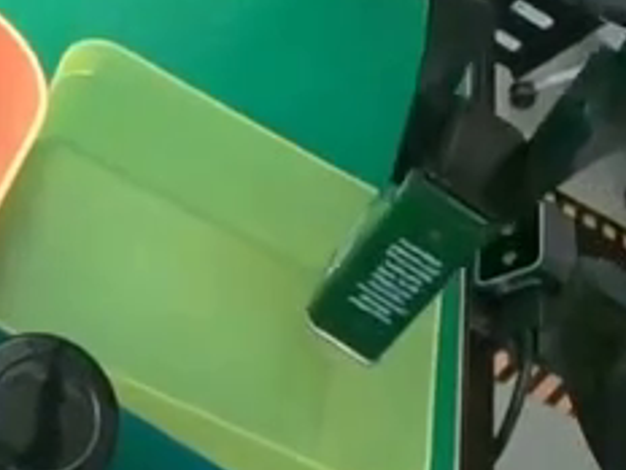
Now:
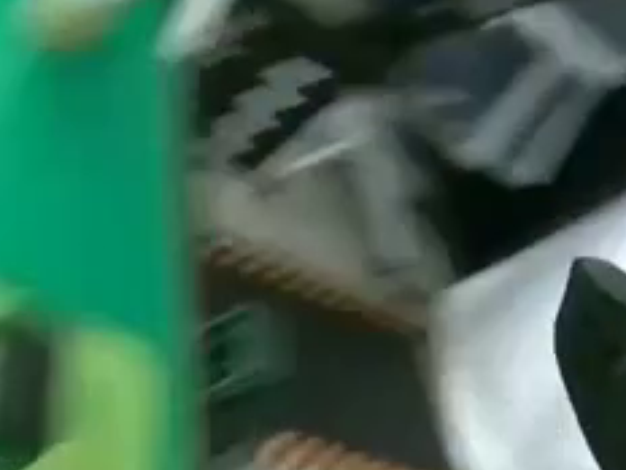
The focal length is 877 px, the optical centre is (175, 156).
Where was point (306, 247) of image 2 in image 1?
hidden
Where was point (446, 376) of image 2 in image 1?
out of view
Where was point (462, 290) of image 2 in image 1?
out of view
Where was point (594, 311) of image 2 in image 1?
on the gripper
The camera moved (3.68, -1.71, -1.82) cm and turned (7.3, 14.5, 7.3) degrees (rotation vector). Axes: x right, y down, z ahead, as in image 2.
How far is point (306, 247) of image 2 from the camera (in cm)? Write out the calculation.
Match in image 1: hidden, so can't triangulate
Depth by eye: about 228.1 cm
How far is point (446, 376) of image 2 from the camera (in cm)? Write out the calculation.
Match in image 1: out of view, so can't triangulate
Depth by eye: about 234.6 cm
